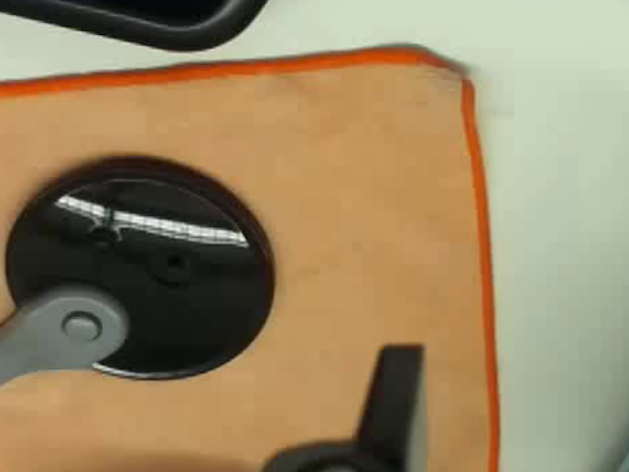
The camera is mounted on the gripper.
I need to know which is nearer the camera, the spot at pixel (190,98) or the spot at pixel (249,365). Use a full sentence. Of the spot at pixel (190,98) and the spot at pixel (249,365), the one in front from the camera's view is the spot at pixel (190,98).
How much is the distance from the spot at pixel (57,455) to the spot at pixel (478,467), in inches? No need to be exact. Use a full sentence. A straight line from the spot at pixel (57,455) to the spot at pixel (478,467) would be 9in long.
Does the spot at pixel (594,273) sit beyond the 30in mark from the camera? no
Taking depth into account, what's the distance between the spot at pixel (576,357) and the spot at pixel (336,256), in inches? No need to be exact. Use a full sentence. The segment joining the spot at pixel (576,357) and the spot at pixel (336,256) has a length of 6in.
How far apart, point to point, are the spot at pixel (594,273) and the spot at pixel (249,365), in inches? No need to be exact. Use a full sentence. The spot at pixel (249,365) lies at a distance from the spot at pixel (594,273) of about 7in.
Please report the distance between the lens and the spot at pixel (57,455). [inches] No need to be exact. Use a full sentence. Along the camera's viewing axis, the spot at pixel (57,455) is 22in out.
